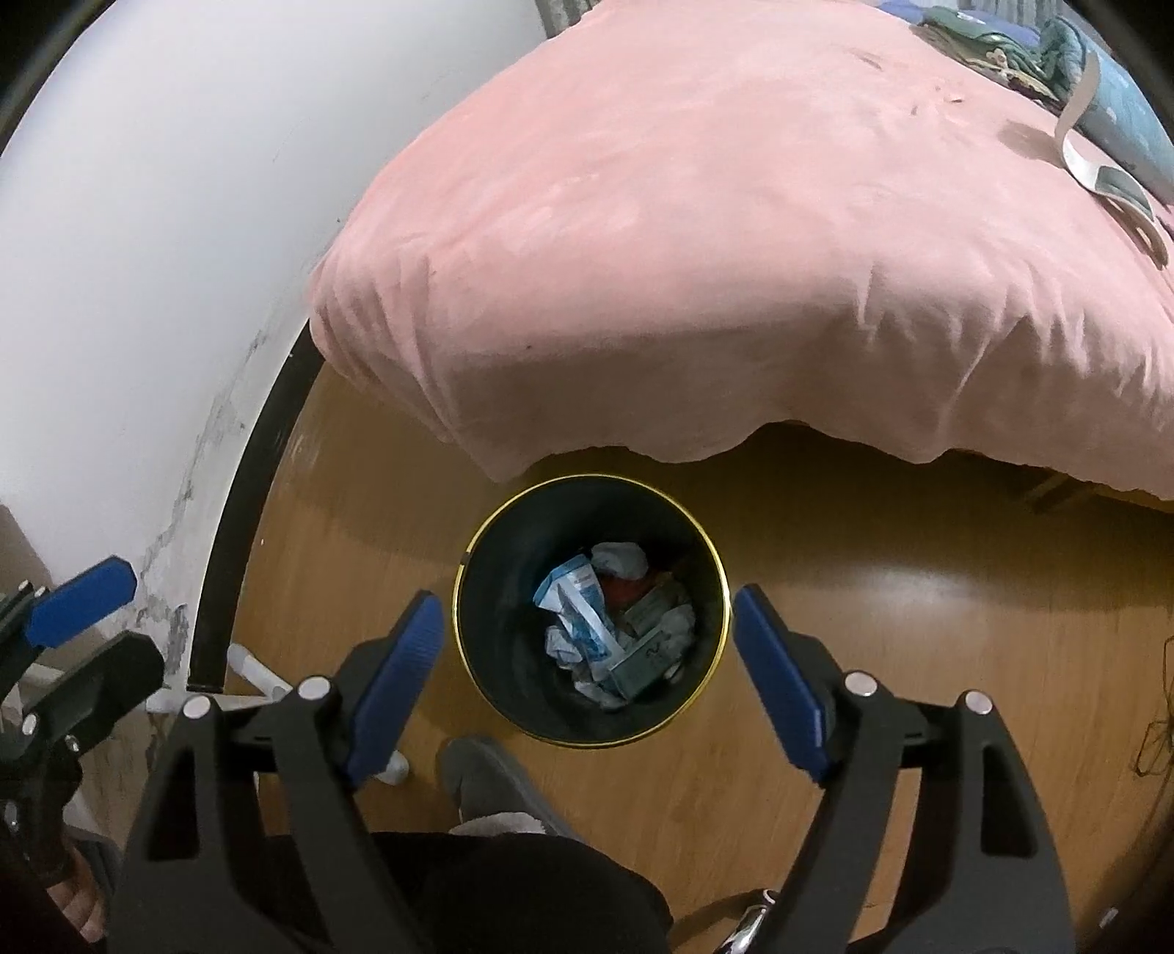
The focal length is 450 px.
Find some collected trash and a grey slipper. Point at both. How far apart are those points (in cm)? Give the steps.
Collected trash: at (621, 634), depth ~ 51.1 cm
Grey slipper: at (483, 780), depth ~ 50.1 cm
Offset in the image plane ~ 28.9 cm
Depth offset = 51.1 - 50.1 = 1.0 cm
Total distance = sqrt(offset in the image plane**2 + depth offset**2) = sqrt(28.9**2 + 1.0**2) = 28.9 cm
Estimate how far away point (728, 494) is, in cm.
62.3
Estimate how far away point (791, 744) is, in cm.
7.6
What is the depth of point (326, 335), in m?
0.412
